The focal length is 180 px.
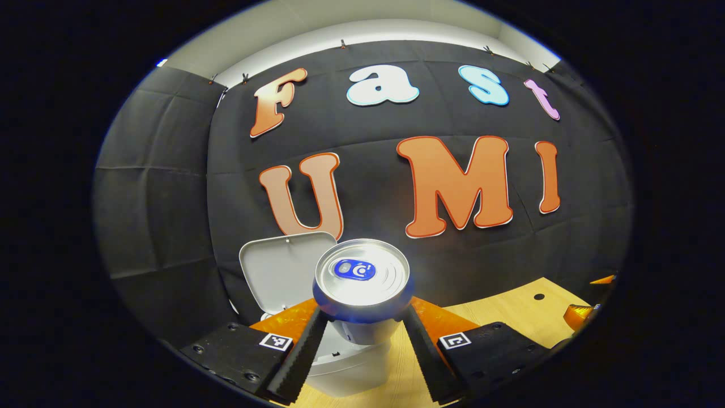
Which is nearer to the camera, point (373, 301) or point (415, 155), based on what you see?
point (373, 301)

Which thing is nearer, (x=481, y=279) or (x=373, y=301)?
(x=373, y=301)

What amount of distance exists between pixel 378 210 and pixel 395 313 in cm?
45.2

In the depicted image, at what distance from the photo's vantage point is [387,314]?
0.277 ft

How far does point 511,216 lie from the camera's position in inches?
17.84

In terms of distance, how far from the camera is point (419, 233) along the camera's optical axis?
521 mm

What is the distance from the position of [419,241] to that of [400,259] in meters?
0.463

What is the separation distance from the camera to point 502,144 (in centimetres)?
42.2

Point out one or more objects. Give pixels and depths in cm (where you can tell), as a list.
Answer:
- white garbage bin (345,368)
- blue pop can (362,280): 9.2 cm

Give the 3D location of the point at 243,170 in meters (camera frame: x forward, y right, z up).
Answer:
(0.622, -0.484, 0.169)

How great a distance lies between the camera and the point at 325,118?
0.550 m

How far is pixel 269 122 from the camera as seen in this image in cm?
60.3

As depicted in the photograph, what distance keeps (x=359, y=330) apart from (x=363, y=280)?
0.047 metres

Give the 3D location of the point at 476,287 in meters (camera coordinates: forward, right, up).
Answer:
(0.523, 0.436, -0.346)

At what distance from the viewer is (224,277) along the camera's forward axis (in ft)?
1.963

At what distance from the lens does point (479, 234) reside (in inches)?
19.31

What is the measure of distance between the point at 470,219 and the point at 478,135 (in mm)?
304
